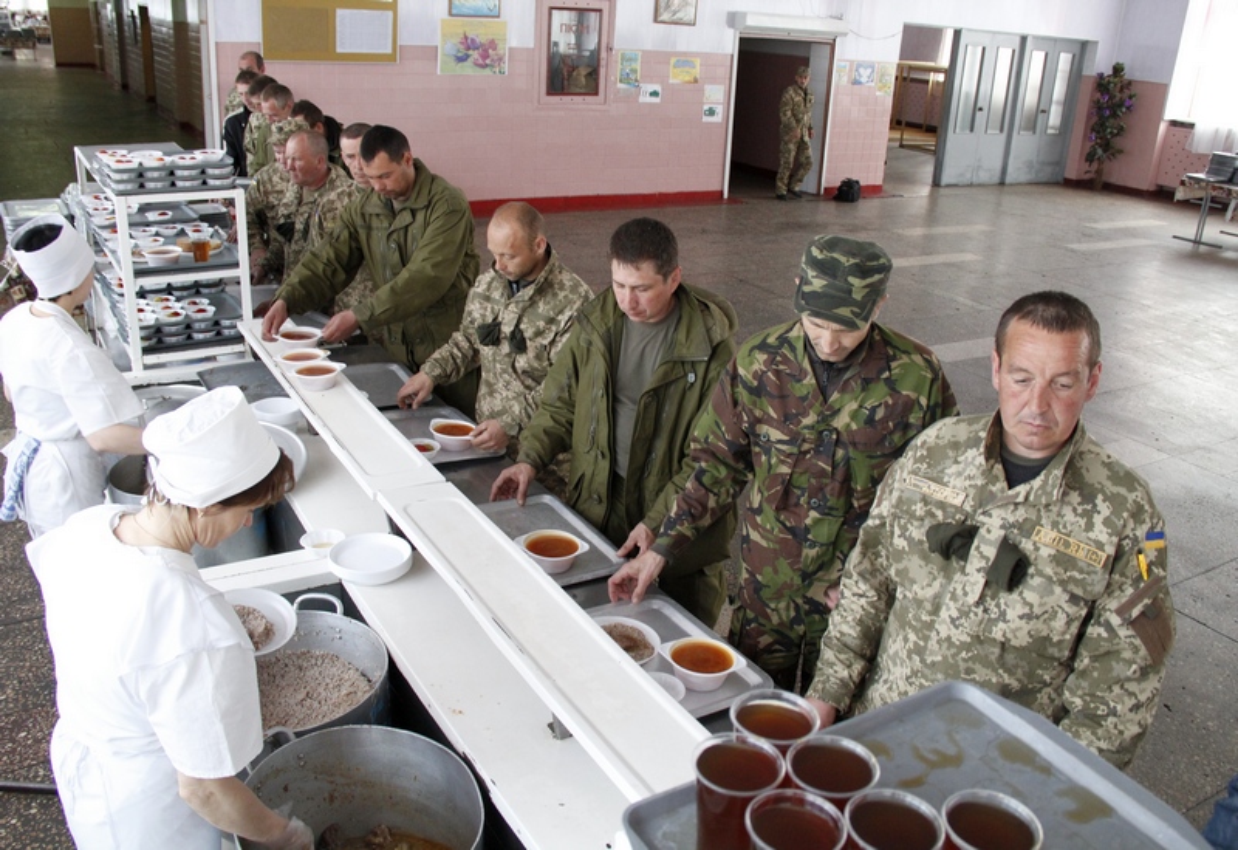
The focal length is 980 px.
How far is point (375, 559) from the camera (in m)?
2.930
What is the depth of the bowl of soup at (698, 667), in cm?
245.3
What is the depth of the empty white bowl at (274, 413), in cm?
397.1
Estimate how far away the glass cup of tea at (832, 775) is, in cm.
116.3
